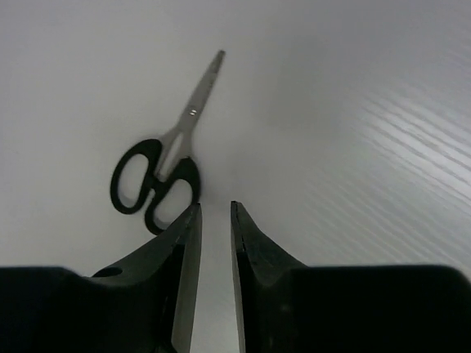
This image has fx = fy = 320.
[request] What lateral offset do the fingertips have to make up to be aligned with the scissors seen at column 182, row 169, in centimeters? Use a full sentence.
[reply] The lateral shift required before the jaws line up with the scissors seen at column 182, row 169 is 2.2 cm left.
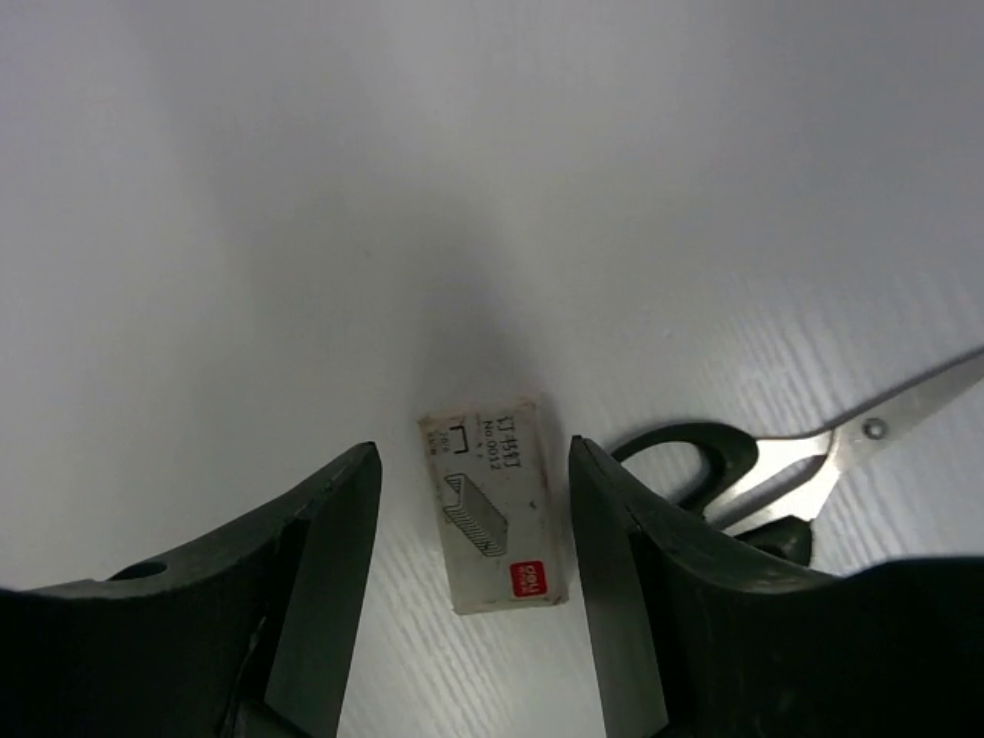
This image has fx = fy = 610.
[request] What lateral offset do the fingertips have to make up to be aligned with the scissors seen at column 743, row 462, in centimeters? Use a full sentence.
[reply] The lateral shift required before the jaws line up with the scissors seen at column 743, row 462 is 7.0 cm right.
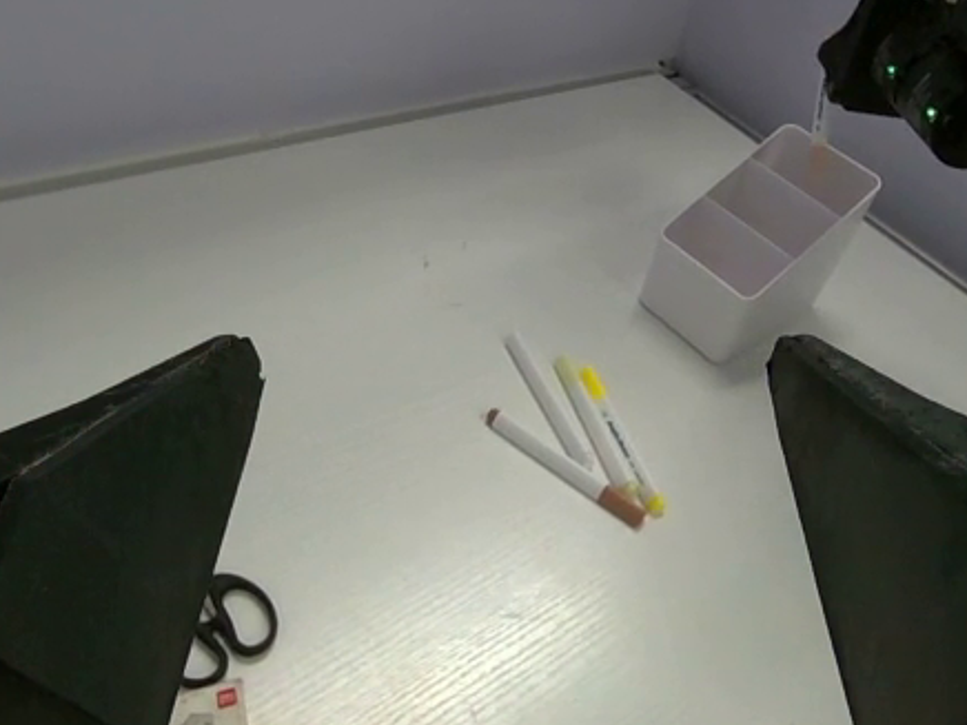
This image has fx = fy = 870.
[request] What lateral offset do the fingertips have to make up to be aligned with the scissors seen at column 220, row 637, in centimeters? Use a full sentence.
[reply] The lateral shift required before the jaws line up with the scissors seen at column 220, row 637 is 15.8 cm left.
